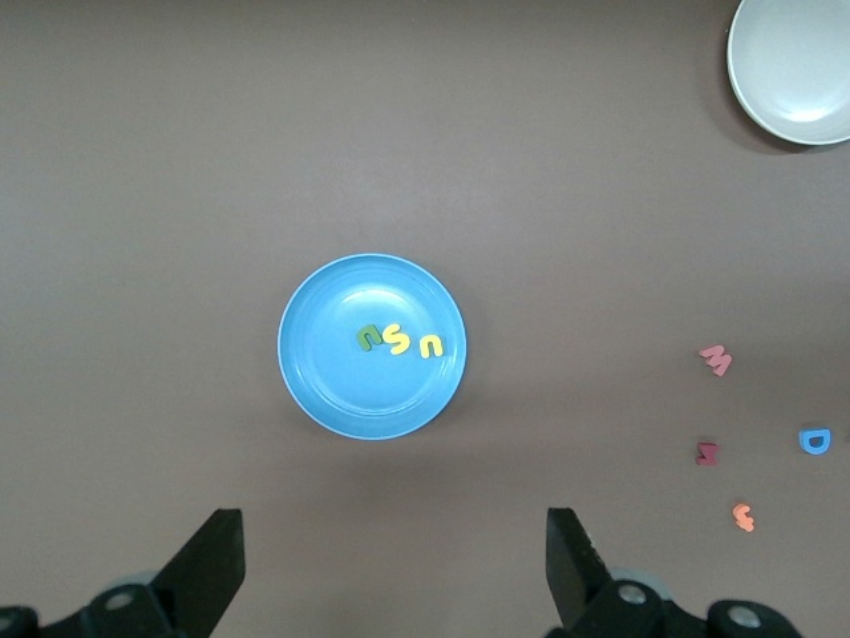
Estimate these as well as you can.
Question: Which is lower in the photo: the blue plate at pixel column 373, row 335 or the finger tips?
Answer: The finger tips.

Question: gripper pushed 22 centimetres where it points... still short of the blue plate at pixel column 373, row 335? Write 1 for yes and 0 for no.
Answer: 1

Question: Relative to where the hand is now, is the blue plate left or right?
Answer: Left.

